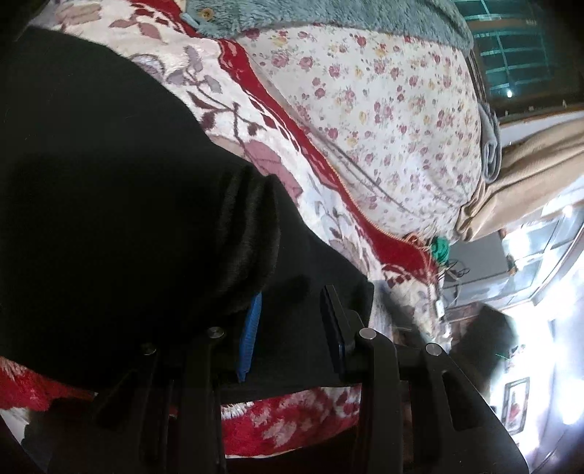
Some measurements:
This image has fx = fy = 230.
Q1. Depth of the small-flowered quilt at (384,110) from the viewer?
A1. about 42.8cm

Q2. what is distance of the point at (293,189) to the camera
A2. about 24.6cm

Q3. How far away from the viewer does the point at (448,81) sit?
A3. about 36.9cm

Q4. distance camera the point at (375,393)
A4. about 4.9cm

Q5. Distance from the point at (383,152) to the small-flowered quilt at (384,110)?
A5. about 10.7cm

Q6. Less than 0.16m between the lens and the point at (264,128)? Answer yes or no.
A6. no

